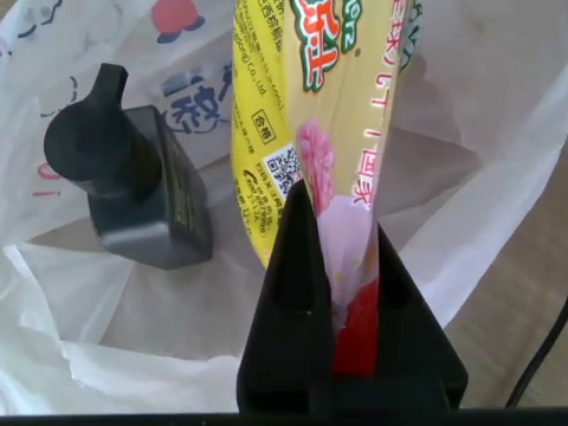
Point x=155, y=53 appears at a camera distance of 0.205 metres.
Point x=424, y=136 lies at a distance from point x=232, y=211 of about 0.151 metres.
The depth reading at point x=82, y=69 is 0.182 metres.
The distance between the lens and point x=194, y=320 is 0.238 metres.
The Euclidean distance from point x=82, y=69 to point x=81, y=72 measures 0.002 metres.
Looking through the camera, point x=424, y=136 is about 0.282 metres away.
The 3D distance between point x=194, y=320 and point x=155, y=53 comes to 0.156 metres.
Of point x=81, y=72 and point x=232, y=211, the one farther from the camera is point x=232, y=211.
